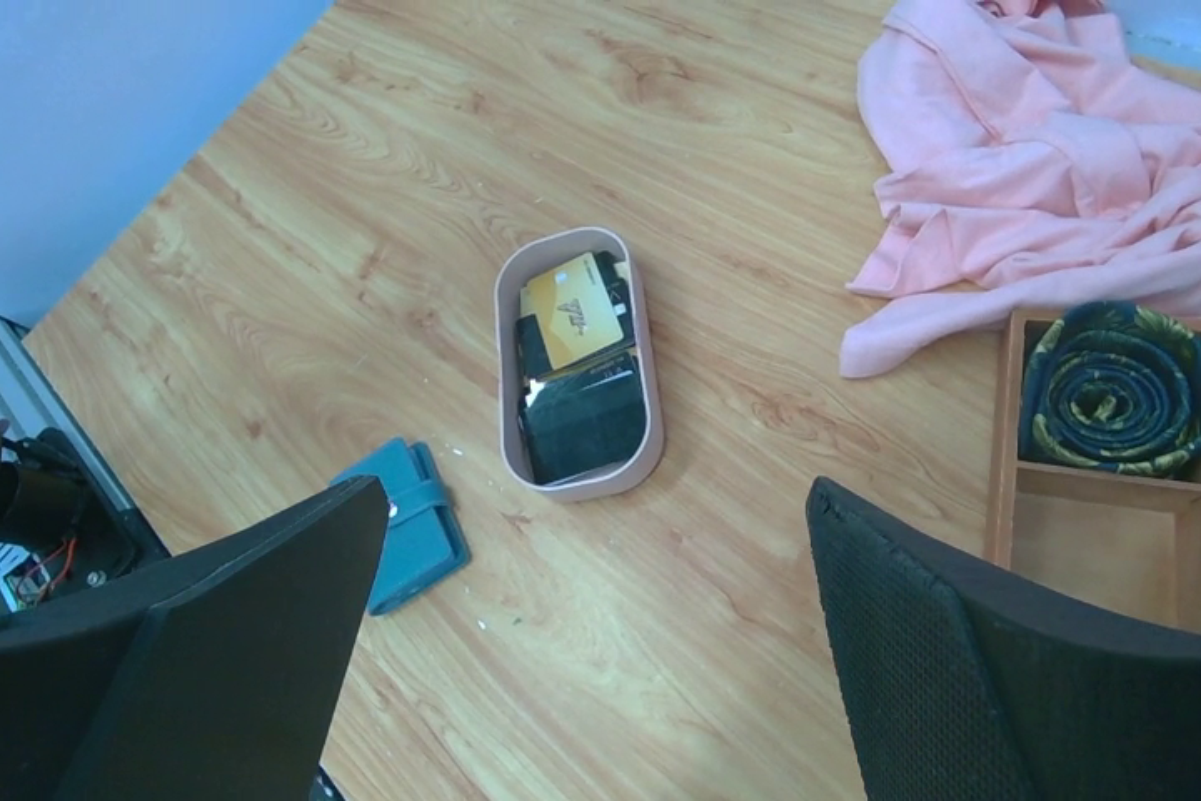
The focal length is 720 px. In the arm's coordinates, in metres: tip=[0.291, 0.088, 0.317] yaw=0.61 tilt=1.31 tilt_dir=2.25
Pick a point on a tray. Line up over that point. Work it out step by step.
Tray: pixel (1196, 554)
Going straight down, the gripper lands at: (752, 644)
Offset right in the image: about 0.216 m
Offset up in the image: about 0.030 m
Image right, in the arm's axes = (cos(yaw), sin(yaw)) = (cos(0.61), sin(0.61)) = (0.820, 0.573)
Image up, in the arm's axes = (-sin(yaw), cos(yaw)) = (-0.573, 0.820)
Move = offset right * image right + offset up * image up = 0.216 * (0.820, 0.573) + 0.030 * (-0.573, 0.820) = (0.160, 0.148) m
New position = tip + move = (0.291, 0.088) + (0.160, 0.148) = (0.451, 0.236) m
Distance to move = sqrt(0.160^2 + 0.148^2) = 0.218 m
Lined up to begin with (within 0.02 m)? 0.218 >= 0.02, so no
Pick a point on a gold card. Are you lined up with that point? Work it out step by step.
Gold card: pixel (572, 307)
Going straight down, the gripper lands at: (752, 644)
Offset right in the image: about -0.107 m
Offset up in the image: about 0.228 m
Image right, in the arm's axes = (cos(yaw), sin(yaw)) = (cos(0.61), sin(0.61)) = (0.820, 0.573)
Image up, in the arm's axes = (-sin(yaw), cos(yaw)) = (-0.573, 0.820)
Move = offset right * image right + offset up * image up = -0.107 * (0.820, 0.573) + 0.228 * (-0.573, 0.820) = (-0.218, 0.126) m
New position = tip + move = (0.291, 0.088) + (-0.218, 0.126) = (0.073, 0.214) m
Distance to move = sqrt((-0.218)^2 + 0.126^2) = 0.252 m
Lined up (within 0.02 m)? 0.252 >= 0.02, so no
